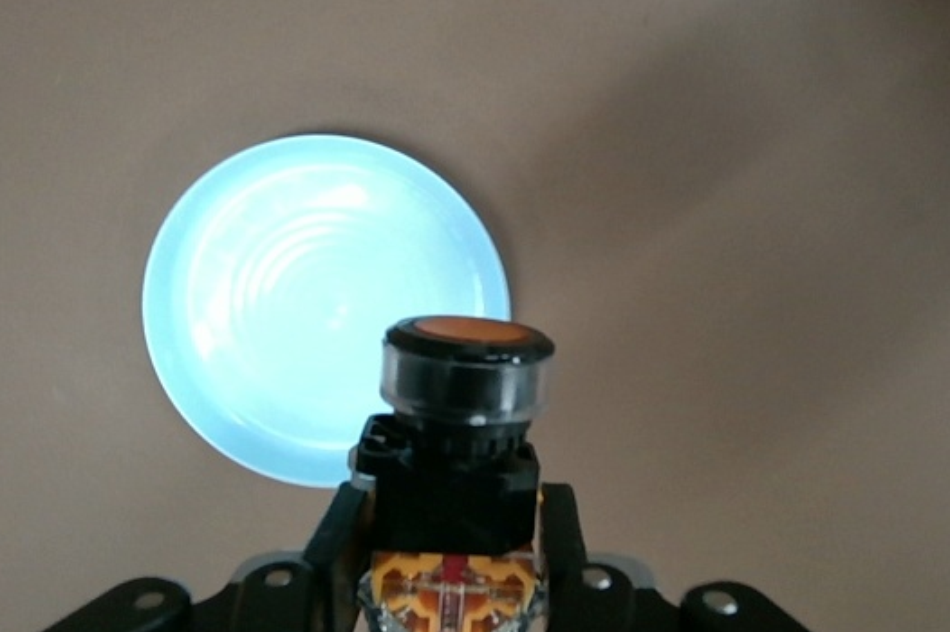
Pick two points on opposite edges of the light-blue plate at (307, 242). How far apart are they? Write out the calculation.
True span ≈ 18.0 cm
Opposite edges: (184, 416), (430, 172)
Span in the image = √((430 − 184)² + (416 − 172)²) = 346 px
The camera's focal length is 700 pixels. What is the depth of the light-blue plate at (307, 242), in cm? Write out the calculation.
Distance = focal length × true span ÷ span in the image = 700 × 18.0 ÷ 346 = 36.4 cm
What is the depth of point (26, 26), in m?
0.339
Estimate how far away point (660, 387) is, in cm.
39.6
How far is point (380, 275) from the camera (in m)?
0.365
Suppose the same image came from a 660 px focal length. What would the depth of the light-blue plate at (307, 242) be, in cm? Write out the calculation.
Distance = focal length × true span ÷ span in the image = 660 × 18.0 ÷ 346 = 34.3 cm
